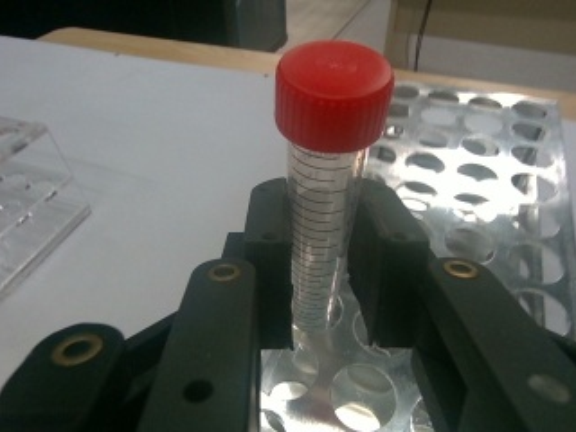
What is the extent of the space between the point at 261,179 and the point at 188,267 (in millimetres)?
93

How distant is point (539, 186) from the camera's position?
0.173 metres

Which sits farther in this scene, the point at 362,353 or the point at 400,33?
the point at 400,33

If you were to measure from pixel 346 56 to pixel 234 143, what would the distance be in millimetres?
279

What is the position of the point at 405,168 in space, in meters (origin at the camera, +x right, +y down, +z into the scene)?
(0.056, -0.023, 0.187)

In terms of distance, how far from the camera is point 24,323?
217mm

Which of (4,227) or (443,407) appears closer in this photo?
(443,407)

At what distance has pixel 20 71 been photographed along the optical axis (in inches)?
17.81

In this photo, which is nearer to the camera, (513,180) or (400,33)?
(513,180)

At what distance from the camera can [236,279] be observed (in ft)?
0.228

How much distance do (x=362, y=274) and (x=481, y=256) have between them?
0.276ft

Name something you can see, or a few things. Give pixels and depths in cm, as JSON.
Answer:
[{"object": "red-capped tube", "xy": [328, 94], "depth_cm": 5.8}]

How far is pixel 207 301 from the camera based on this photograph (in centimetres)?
6.4

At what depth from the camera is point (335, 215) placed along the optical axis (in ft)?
0.268

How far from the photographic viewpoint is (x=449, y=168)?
185 millimetres

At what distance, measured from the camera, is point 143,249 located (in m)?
0.253

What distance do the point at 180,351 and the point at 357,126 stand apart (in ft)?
0.140

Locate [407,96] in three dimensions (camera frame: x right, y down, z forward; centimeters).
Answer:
(7.3, -7.3, 23.8)
